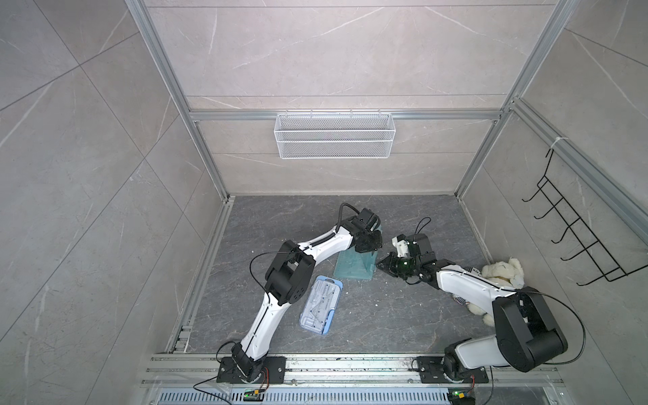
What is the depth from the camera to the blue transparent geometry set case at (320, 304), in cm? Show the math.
Edge pixels: (310, 331), (331, 276)
True span ~ 20.2 cm
Apparent span = sqrt((331 - 310)**2 + (331 - 276)**2) = 59 px
Focal length ~ 250 px
Distance = focal length * true span / apparent span = 250 * 20.2 / 59 = 85.6 cm
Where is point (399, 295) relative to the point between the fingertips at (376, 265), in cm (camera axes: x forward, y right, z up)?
1.0, 8.8, -11.4
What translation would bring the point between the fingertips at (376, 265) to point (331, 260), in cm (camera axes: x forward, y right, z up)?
10.1, -16.1, -0.1
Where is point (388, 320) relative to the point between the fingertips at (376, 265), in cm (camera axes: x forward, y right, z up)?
-4.6, 3.4, -18.2
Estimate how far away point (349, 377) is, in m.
0.741
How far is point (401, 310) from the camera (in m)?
0.870
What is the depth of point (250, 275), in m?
0.567
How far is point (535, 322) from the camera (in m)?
0.471
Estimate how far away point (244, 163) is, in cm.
113.8
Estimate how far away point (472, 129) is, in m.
1.004
